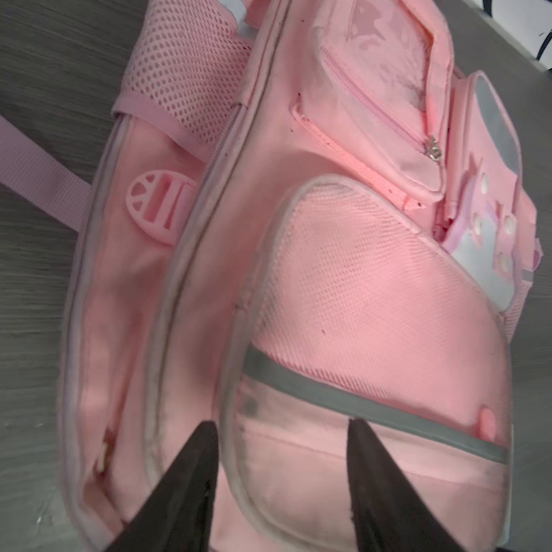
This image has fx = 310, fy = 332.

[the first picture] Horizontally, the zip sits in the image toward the right.
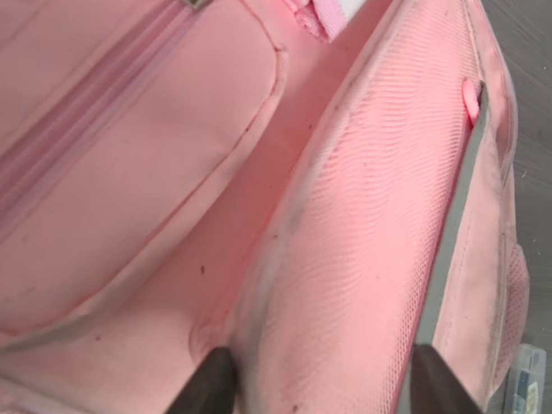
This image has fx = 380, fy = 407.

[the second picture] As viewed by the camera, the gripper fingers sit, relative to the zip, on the right.
